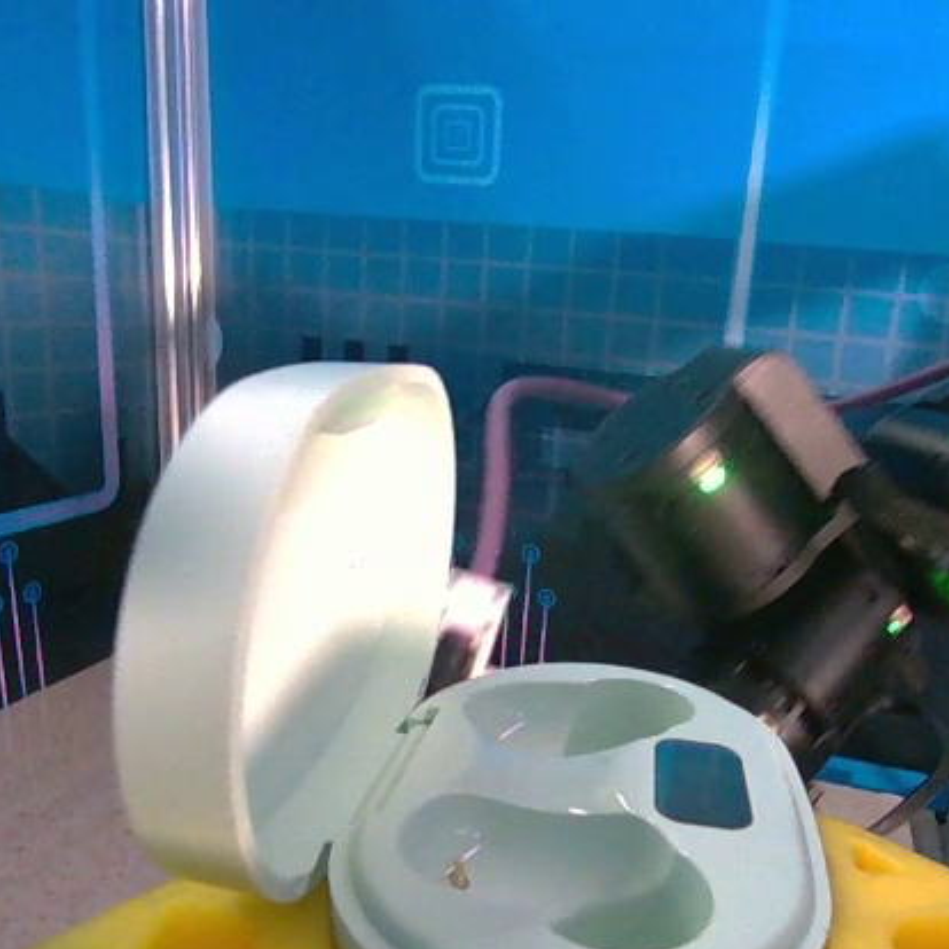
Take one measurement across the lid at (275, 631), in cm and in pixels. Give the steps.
Real size: about 3.8 cm
Edge pixels: (214, 879), (343, 363)
Size in the image = sqrt((343 - 214)^2 + (879 - 363)^2) = 532 px
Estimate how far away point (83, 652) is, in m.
0.790
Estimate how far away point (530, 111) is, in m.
0.713
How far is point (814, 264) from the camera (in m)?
0.683
